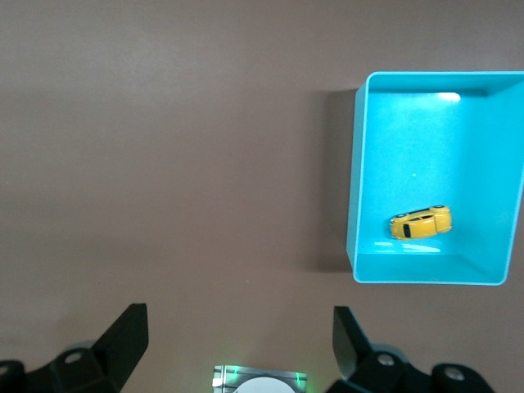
Prompt: From the viewpoint of someone looking out from the camera, is the turquoise bin seen at (439, 135) on their left or right?
Response: right

Prompt: To slide the turquoise bin seen at (439, 135) away from the centre of the photo, which side of it should I push, right or left?
Response: left

